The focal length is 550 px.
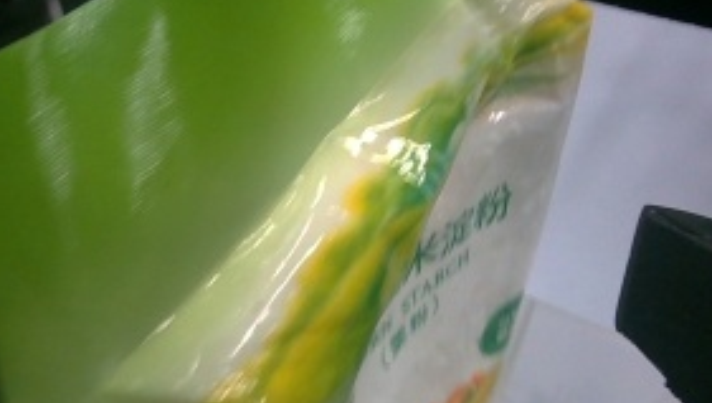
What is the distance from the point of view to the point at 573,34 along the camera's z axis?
123 mm

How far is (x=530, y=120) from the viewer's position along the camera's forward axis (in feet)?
0.425

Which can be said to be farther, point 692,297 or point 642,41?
point 642,41

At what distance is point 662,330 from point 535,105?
6.4 cm

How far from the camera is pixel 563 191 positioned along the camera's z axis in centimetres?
33.7

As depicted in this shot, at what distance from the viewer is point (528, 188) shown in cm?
14.4

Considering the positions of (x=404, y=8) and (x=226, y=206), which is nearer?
(x=226, y=206)

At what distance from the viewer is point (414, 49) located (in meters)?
0.089

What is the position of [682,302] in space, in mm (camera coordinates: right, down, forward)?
(42, 13, 74)

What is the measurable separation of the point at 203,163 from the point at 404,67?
0.035 m

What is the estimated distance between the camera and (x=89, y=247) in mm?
65

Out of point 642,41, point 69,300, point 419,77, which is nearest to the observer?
point 69,300

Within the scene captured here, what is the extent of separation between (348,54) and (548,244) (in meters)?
0.249

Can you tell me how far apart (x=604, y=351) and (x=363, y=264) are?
178 millimetres

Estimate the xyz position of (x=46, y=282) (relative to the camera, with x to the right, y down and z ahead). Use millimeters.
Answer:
(-38, 10, 64)

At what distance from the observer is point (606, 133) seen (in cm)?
38.2

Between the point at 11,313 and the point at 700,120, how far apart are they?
44.1 centimetres

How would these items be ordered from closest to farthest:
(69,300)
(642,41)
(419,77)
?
(69,300)
(419,77)
(642,41)

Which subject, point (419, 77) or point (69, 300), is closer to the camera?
point (69, 300)

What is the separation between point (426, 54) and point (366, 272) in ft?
0.124

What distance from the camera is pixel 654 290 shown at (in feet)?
0.259

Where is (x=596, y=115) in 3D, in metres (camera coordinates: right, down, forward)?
(0.166, -0.060, 0.398)

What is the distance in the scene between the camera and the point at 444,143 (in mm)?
83
